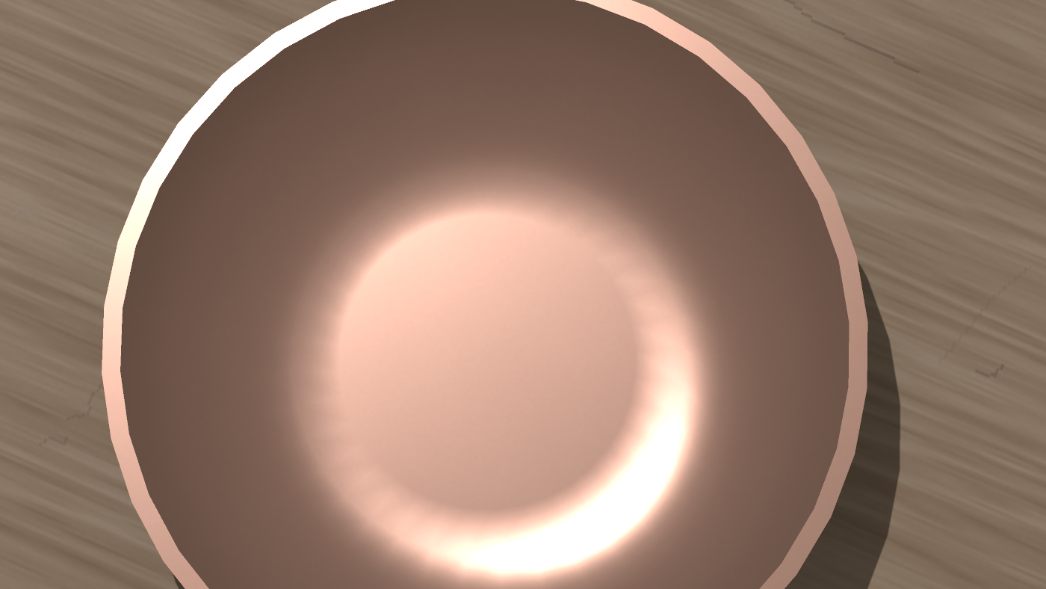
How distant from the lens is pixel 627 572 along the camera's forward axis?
1.889ft

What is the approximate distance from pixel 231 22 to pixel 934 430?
138mm

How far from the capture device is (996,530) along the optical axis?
1.917 ft

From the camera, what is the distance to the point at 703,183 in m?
0.581

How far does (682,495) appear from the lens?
22.79 inches

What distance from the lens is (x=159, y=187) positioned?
1.855 ft

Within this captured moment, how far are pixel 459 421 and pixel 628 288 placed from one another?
0.119 feet

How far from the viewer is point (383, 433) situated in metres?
0.583

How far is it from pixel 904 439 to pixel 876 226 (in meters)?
0.036

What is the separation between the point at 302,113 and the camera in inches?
22.78

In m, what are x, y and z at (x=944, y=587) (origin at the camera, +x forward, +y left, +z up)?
(0.583, -0.070, -0.049)

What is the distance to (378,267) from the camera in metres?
0.586

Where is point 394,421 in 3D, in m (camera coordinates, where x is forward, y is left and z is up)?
(0.583, 0.021, -0.021)

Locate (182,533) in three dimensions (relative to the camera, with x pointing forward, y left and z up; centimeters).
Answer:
(56.2, 5.5, -3.8)

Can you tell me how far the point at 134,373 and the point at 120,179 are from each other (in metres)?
0.042

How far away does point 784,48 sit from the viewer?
0.594 meters

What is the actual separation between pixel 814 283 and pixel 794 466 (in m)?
0.030

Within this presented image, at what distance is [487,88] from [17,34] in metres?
0.082
